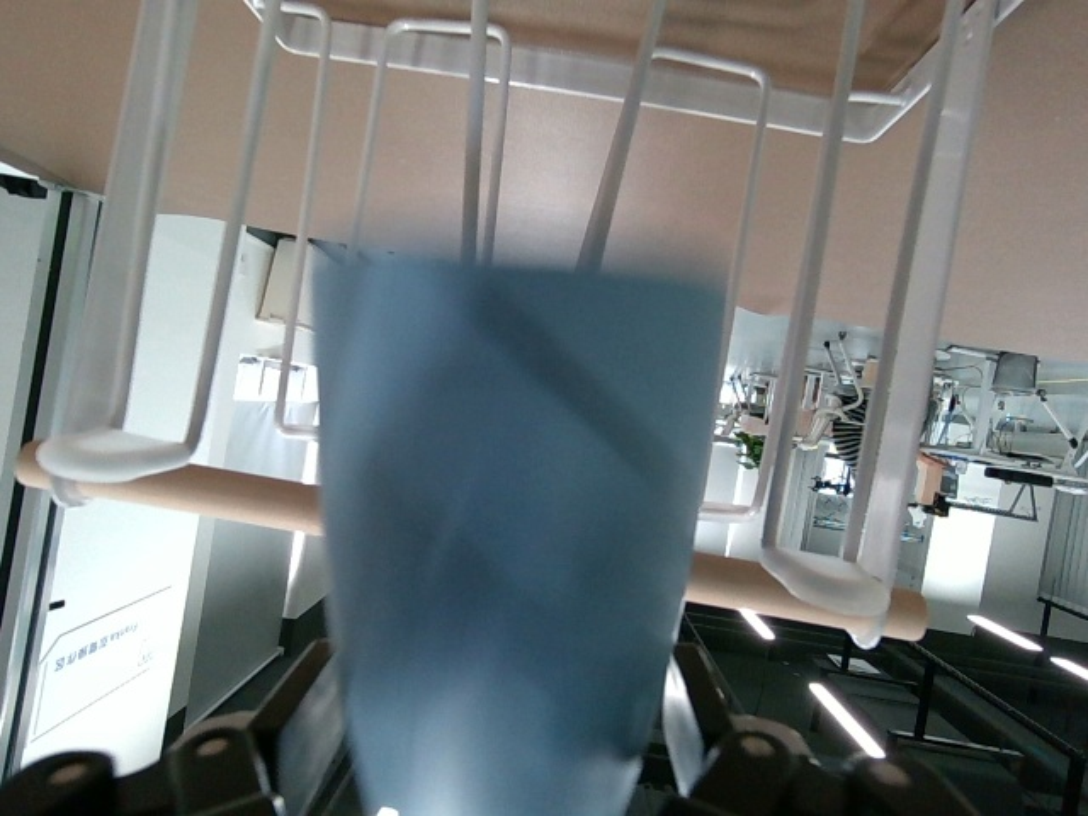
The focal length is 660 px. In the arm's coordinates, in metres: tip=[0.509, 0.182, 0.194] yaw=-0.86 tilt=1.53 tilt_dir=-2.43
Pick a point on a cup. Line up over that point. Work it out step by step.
Cup: pixel (510, 526)
Spot straight below the gripper: above the picture
Error right in the picture ≈ -0.004 m
Error up in the picture ≈ 0.066 m (as if seen from straight overhead; perspective puts the point's pixel below the landing spot)
Picture right, in the arm's axes = (cos(yaw), sin(yaw)) = (cos(-0.86), sin(-0.86)) = (0.652, -0.758)
Picture up, in the arm's axes = (-sin(yaw), cos(yaw)) = (0.758, 0.652)
Move = error right × picture right + error up × picture up = -0.004 × (0.652, -0.758) + 0.066 × (0.758, 0.652) = (0.047, 0.046) m
Target = tip + move = (0.509, 0.182) + (0.047, 0.046) = (0.556, 0.228) m
Distance to move = √(0.047² + 0.046²) = 0.066 m
Lined up to begin with (within 0.02 m)? 0.066 ≥ 0.02, so no
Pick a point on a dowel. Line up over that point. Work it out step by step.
Dowel: pixel (203, 495)
Spot straight below the gripper: above the picture
Error right in the picture ≈ -0.088 m
Error up in the picture ≈ -0.013 m
Picture right, in the arm's axes = (cos(yaw), sin(yaw)) = (cos(-0.86), sin(-0.86)) = (0.652, -0.758)
Picture up, in the arm's axes = (-sin(yaw), cos(yaw)) = (0.758, 0.652)
Move = error right × picture right + error up × picture up = -0.088 × (0.652, -0.758) + (-0.013) × (0.758, 0.652) = (-0.067, 0.058) m
Target = tip + move = (0.509, 0.182) + (-0.067, 0.058) = (0.442, 0.240) m
Distance to move = √((-0.067)² + 0.058²) = 0.089 m
Lined up to begin with (within 0.02 m)? 0.089 ≥ 0.02, so no
